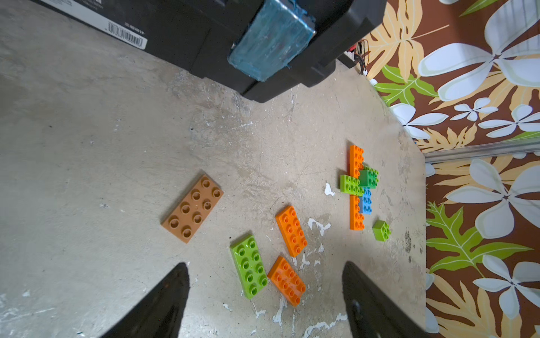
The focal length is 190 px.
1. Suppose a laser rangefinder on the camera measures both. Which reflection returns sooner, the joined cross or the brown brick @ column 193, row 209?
the brown brick
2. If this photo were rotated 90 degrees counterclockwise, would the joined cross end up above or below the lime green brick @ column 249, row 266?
above
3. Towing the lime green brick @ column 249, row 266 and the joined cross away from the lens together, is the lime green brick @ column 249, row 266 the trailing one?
yes
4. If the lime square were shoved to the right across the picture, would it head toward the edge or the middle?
the edge
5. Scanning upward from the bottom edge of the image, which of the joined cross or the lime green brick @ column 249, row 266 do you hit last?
the joined cross
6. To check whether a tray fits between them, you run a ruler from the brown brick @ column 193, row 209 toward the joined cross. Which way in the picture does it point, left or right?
right
